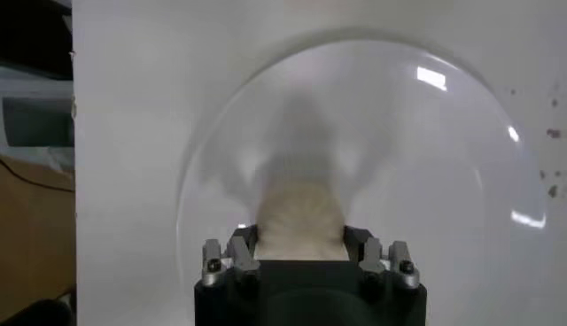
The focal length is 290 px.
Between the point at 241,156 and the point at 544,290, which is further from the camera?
the point at 544,290

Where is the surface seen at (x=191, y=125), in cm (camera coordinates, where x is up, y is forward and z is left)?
(3.4, 25.0, 8.2)

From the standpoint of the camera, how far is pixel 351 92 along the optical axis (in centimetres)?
24.4

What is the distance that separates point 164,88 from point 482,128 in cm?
28.4

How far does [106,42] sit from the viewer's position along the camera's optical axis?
243 millimetres

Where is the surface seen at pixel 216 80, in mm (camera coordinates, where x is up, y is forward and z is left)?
(73, 251, 61)

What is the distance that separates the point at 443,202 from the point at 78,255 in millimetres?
328

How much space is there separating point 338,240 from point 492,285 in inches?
6.67

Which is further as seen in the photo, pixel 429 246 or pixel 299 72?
pixel 429 246

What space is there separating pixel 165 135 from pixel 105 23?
0.106 meters

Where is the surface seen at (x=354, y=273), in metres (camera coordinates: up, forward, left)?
(-0.058, 0.155, -0.036)

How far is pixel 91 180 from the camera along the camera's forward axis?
246 mm

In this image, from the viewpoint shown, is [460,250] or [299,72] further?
[460,250]

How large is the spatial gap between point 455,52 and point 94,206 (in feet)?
1.152

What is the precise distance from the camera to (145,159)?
0.815 feet

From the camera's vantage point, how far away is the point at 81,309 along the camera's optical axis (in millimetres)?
249

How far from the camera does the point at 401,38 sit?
0.858ft

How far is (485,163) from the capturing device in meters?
0.267

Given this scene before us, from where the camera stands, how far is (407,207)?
266mm

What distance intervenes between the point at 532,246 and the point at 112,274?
0.387 meters

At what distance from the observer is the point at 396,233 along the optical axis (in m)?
0.266
